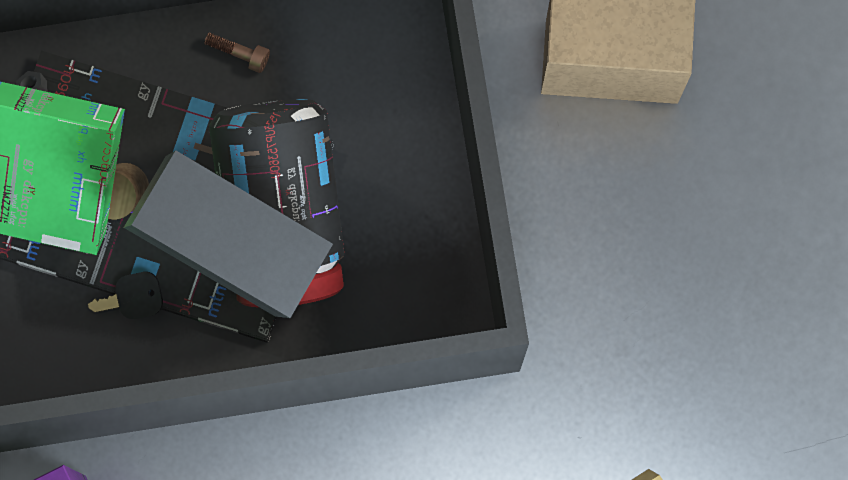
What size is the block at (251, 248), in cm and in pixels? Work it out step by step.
Real size ≈ 9.9 cm
Edge pixels: (147, 187), (309, 282)
Size in the image = sqrt((309 - 147)^2 + (282 - 187)^2) = 188 px
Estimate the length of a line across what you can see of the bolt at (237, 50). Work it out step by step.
Real size ≈ 3.9 cm
Edge pixels: (206, 38), (266, 62)
Size in the image = sqrt((266 - 206)^2 + (62 - 38)^2) = 65 px
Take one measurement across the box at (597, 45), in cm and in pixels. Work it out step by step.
Real size ≈ 8.4 cm
Edge pixels: (544, 42), (692, 52)
Size in the image = sqrt((692 - 544)^2 + (52 - 42)^2) = 148 px
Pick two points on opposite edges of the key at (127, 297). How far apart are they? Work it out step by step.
Real size ≈ 4.4 cm
Edge pixels: (88, 305), (160, 291)
Size in the image = sqrt((160 - 88)^2 + (305 - 291)^2) = 73 px
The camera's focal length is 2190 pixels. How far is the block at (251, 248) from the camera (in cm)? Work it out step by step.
Depth = focal length * real size / size in the image = 2190 * 9.9 / 188 = 115.3 cm
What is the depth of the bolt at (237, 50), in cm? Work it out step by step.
Depth = focal length * real size / size in the image = 2190 * 3.9 / 65 = 131.4 cm
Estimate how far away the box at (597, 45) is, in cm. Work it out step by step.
Depth = focal length * real size / size in the image = 2190 * 8.4 / 148 = 124.3 cm
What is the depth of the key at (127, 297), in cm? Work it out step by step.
Depth = focal length * real size / size in the image = 2190 * 4.4 / 73 = 132.0 cm
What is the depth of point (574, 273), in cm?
128.7
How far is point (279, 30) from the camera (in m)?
1.312
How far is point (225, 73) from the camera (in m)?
1.307
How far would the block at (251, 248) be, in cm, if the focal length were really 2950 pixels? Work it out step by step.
Depth = focal length * real size / size in the image = 2950 * 9.9 / 188 = 155.3 cm
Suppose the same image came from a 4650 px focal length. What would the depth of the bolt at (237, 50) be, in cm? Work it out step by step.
Depth = focal length * real size / size in the image = 4650 * 3.9 / 65 = 279.0 cm
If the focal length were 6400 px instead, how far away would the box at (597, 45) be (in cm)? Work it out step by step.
Depth = focal length * real size / size in the image = 6400 * 8.4 / 148 = 363.2 cm
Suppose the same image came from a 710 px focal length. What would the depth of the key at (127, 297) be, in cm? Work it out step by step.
Depth = focal length * real size / size in the image = 710 * 4.4 / 73 = 42.8 cm
